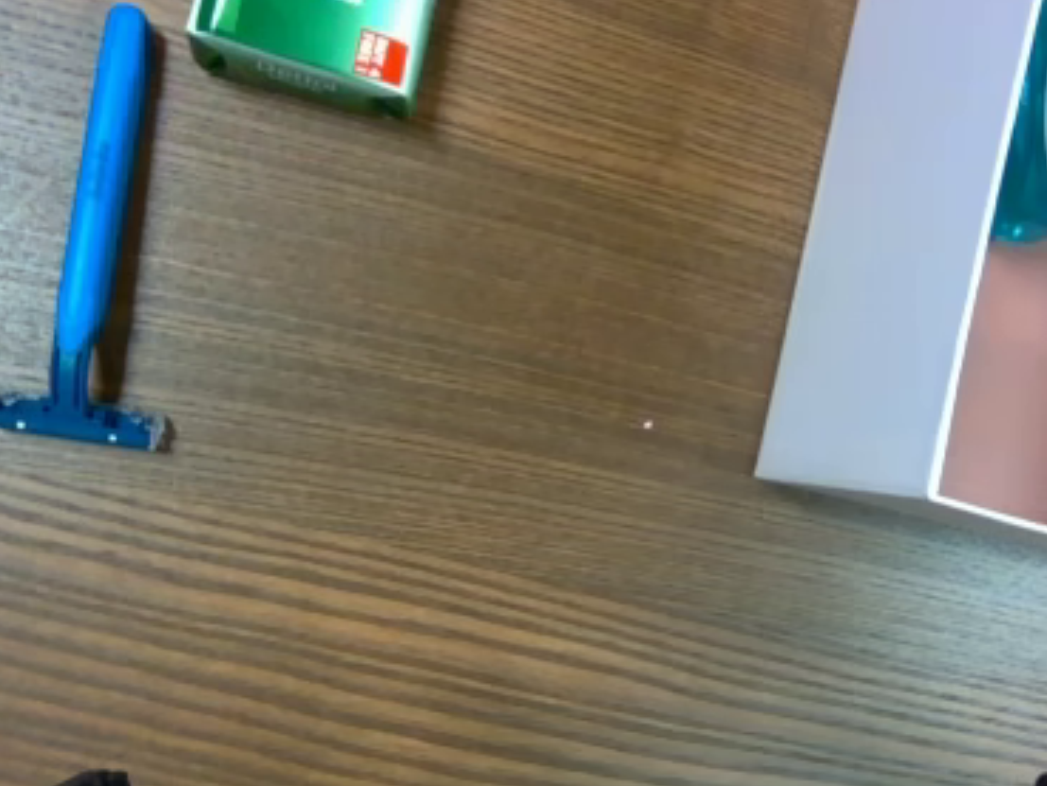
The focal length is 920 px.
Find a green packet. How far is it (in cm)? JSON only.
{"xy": [327, 38], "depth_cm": 23.2}
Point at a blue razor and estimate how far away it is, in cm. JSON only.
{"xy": [61, 415], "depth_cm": 23.8}
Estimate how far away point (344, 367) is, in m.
0.26
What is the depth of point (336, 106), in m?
0.26
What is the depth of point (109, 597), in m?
0.25
